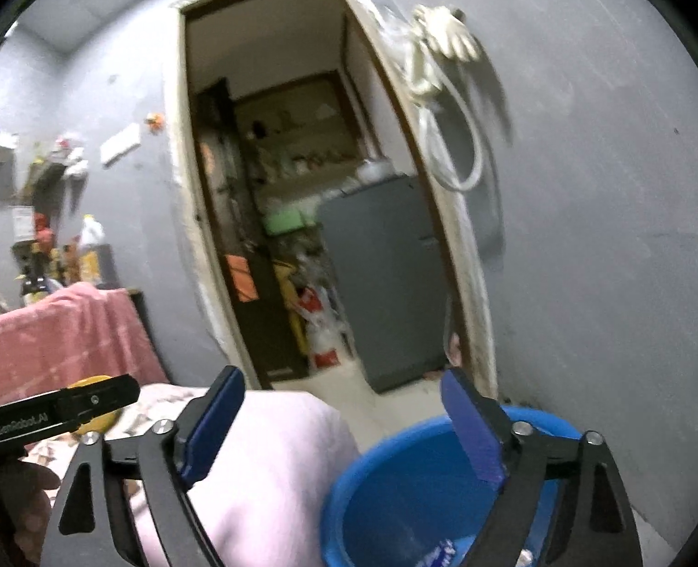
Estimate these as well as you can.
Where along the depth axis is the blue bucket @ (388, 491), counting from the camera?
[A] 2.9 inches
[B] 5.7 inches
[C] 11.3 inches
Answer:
C
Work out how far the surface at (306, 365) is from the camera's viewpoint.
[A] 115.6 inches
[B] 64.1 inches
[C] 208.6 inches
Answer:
B
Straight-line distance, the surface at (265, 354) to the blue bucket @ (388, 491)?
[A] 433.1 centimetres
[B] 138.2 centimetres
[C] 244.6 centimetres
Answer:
B
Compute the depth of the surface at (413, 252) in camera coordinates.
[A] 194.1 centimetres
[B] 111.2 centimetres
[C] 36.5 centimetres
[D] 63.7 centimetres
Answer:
B
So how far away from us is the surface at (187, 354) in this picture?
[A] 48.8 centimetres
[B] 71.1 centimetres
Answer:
B
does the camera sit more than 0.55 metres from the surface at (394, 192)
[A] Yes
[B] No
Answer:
A
